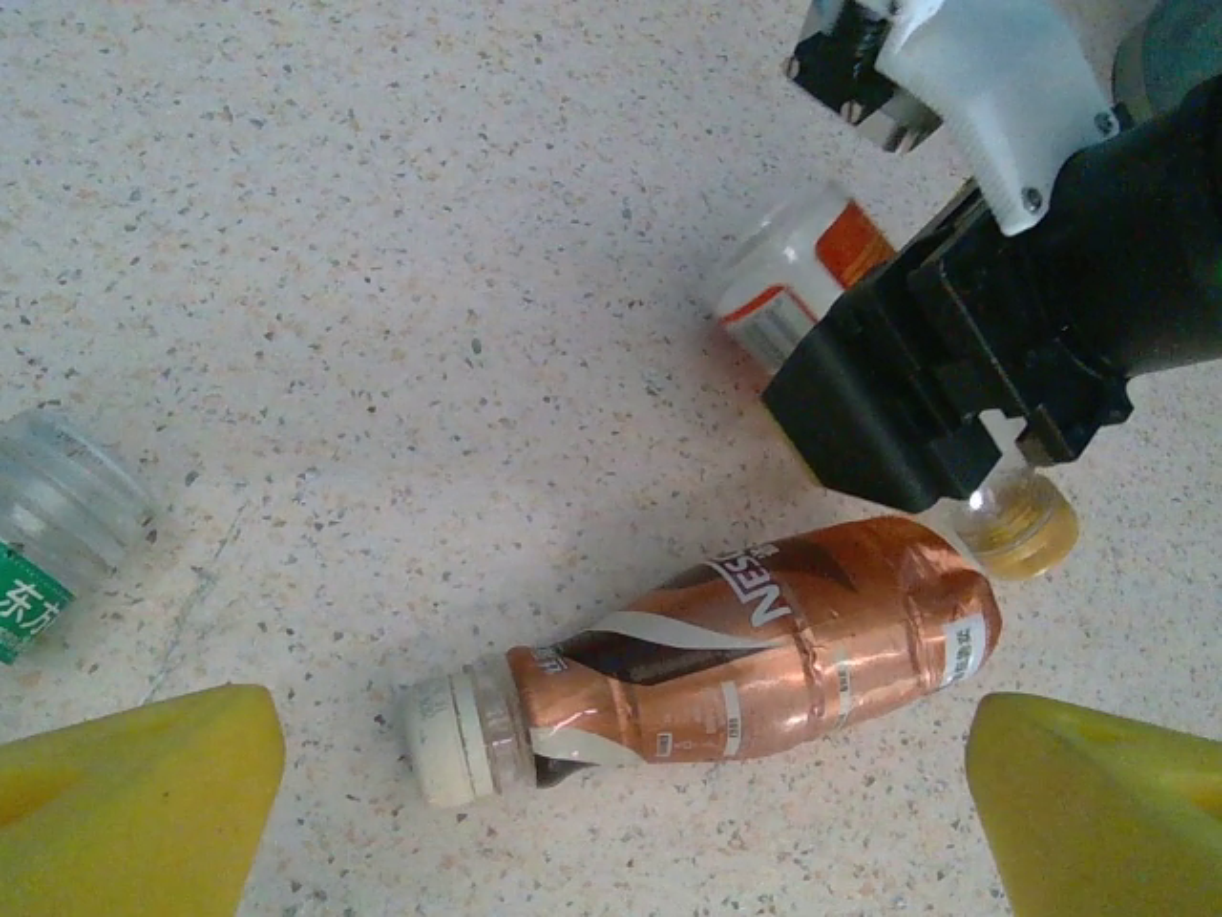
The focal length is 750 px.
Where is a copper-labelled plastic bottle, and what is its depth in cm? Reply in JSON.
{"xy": [764, 652], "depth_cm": 19.5}
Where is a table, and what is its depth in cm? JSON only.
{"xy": [440, 344], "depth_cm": 24.7}
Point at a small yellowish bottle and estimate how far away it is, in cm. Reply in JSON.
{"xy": [1022, 526], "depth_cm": 26.4}
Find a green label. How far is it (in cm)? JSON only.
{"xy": [23, 597], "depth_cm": 16.0}
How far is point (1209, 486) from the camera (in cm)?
35.6
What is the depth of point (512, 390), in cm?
25.1
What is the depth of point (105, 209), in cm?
22.4
